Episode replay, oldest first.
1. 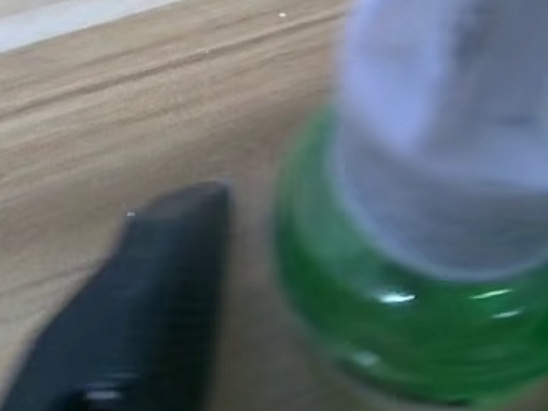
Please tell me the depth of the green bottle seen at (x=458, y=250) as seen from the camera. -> about 6.6 cm
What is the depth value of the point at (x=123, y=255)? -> about 7.3 cm
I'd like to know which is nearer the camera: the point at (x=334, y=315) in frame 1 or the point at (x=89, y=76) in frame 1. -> the point at (x=334, y=315) in frame 1
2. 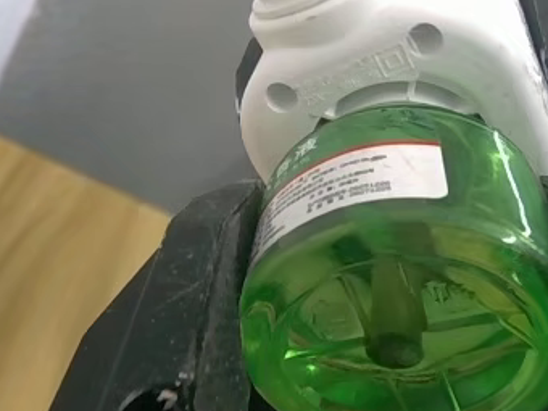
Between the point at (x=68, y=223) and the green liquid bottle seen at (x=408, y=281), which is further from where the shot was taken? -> the point at (x=68, y=223)
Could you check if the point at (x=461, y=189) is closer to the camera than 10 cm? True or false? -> true
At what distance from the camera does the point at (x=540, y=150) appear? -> about 10.4 cm
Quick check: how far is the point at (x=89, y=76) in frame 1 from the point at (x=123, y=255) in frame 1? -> about 6.7 cm
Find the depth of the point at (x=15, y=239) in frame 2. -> about 47.0 cm
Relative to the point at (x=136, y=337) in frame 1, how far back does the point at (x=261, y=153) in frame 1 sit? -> about 5.2 cm
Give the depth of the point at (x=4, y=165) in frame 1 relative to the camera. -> about 12.1 cm
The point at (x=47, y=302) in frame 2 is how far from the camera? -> about 43.9 cm
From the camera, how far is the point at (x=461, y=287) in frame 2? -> about 7.4 cm
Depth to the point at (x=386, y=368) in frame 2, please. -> about 8.5 cm
